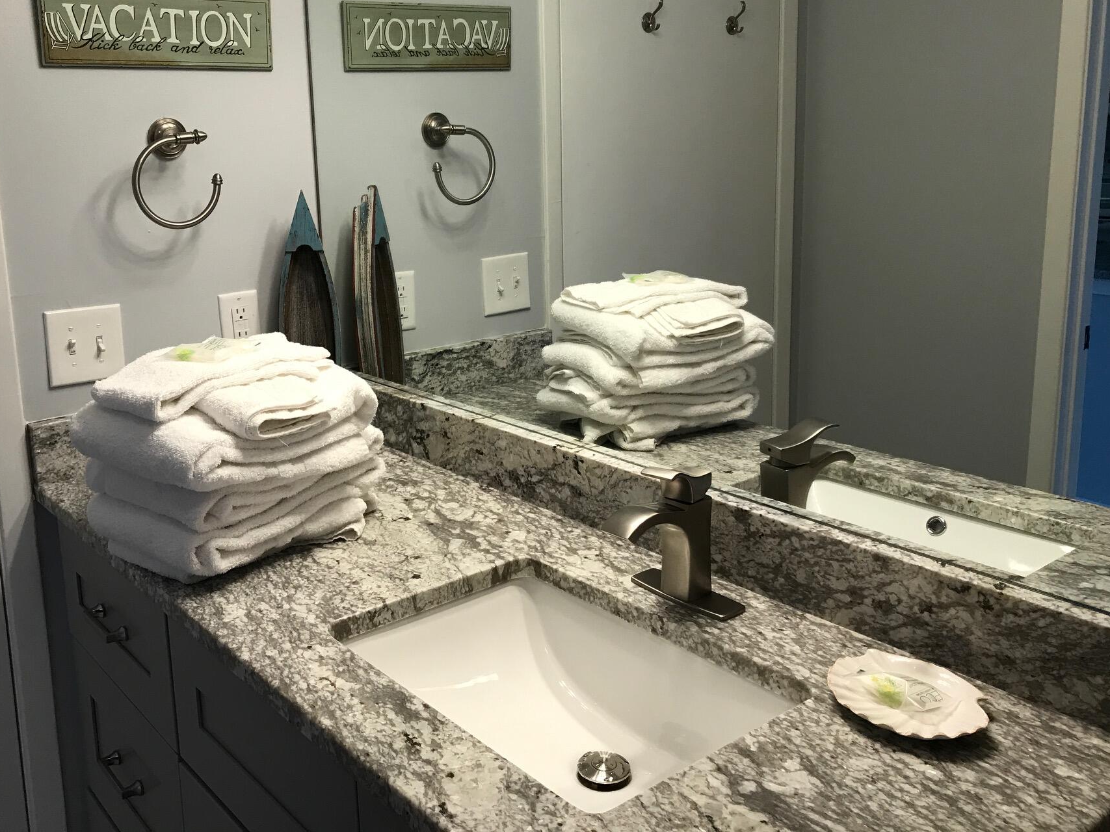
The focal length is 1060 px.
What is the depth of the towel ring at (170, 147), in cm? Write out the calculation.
Edge pixels: (175, 119), (175, 230)
Physical size ≈ 18.5 cm
Size in pixels = 230 - 119 = 111 px
Distance from the camera = focal length × physical size / size in pixels = 1060 × 18.5 / 111 = 176.7 cm
